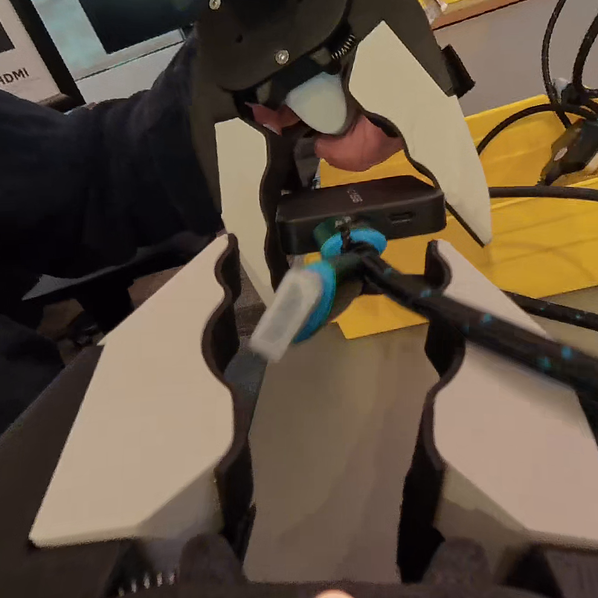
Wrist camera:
What's the range from the camera to the spot at (x=112, y=563)?
(1) 1.7 centimeters
(2) 2.6 centimeters
(3) 4.0 centimeters
(4) 6.1 centimeters
4

Identify the one closer to the camera: the spot at (x=196, y=113) or the spot at (x=116, y=203).
(1) the spot at (x=196, y=113)
(2) the spot at (x=116, y=203)
1

Distance of the spot at (x=159, y=173) relative to the spot at (x=569, y=354)?
(1) 68.5 centimeters
(2) 34.8 centimeters
2

